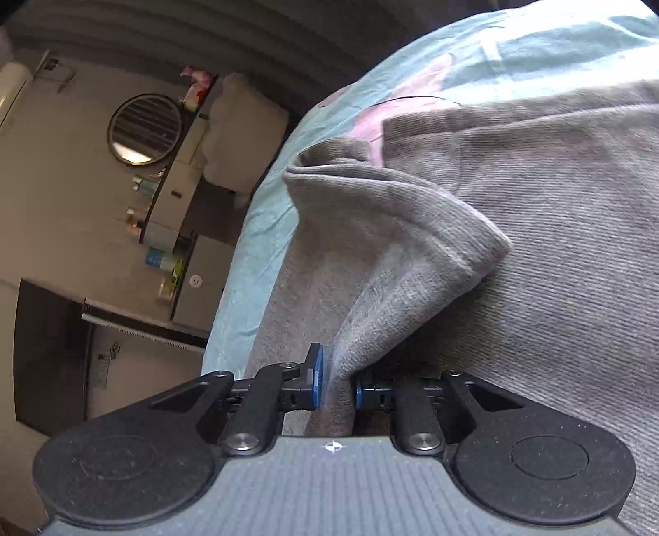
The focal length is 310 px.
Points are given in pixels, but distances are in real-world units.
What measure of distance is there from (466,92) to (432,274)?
13.6cm

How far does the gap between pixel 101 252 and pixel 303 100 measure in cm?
127.3

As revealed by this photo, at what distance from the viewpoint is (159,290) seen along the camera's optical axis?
1397mm

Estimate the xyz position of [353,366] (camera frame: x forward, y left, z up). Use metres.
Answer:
(0.108, -0.007, -0.031)

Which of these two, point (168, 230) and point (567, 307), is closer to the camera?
point (567, 307)

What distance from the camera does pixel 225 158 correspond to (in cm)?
102.4

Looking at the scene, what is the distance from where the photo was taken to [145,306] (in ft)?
4.58

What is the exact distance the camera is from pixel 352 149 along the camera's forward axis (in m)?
0.19

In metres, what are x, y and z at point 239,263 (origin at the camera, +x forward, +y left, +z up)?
(0.424, 0.135, 0.023)

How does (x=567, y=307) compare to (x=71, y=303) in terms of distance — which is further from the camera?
(x=71, y=303)

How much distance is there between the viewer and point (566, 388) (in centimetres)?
7.2

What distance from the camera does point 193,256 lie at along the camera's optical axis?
1.20 metres

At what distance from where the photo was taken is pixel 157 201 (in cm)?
110.6

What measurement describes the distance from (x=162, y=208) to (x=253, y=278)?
40.40 inches

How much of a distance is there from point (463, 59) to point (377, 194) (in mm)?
148

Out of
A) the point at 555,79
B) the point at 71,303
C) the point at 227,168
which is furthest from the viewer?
the point at 71,303

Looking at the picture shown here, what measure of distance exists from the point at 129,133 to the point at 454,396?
181.6cm

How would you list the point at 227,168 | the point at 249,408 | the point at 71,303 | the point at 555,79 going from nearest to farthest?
the point at 249,408 < the point at 555,79 < the point at 227,168 < the point at 71,303

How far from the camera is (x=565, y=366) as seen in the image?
7.5 cm

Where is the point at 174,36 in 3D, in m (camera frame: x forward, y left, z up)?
(0.892, 0.699, 1.062)

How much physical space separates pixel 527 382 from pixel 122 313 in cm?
156.1

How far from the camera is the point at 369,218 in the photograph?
0.13 m

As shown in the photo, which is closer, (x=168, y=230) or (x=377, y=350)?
(x=377, y=350)
